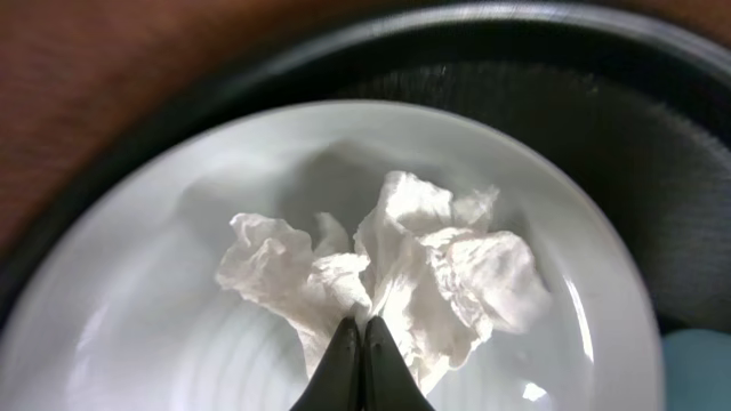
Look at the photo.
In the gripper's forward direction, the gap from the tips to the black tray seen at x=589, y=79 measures 0.067 m.
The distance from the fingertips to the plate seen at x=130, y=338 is 0.073 m.
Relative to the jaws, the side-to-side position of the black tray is 0.080 m to the right.
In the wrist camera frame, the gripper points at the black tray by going up.
